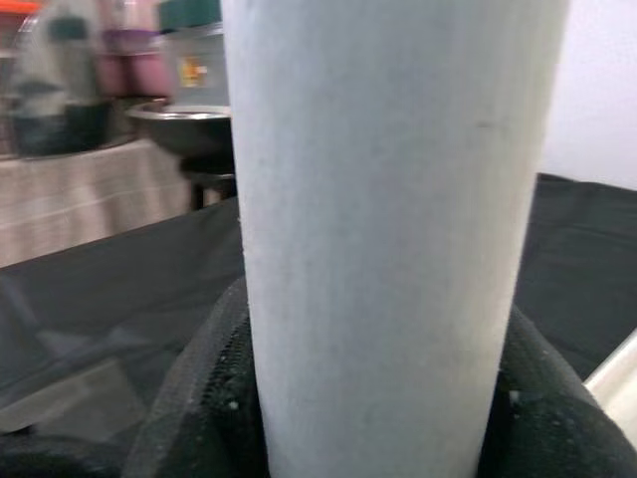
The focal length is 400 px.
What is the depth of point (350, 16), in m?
0.043
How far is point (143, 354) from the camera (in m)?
0.259
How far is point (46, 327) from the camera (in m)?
0.288
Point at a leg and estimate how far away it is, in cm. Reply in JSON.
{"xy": [389, 199], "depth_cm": 4.9}
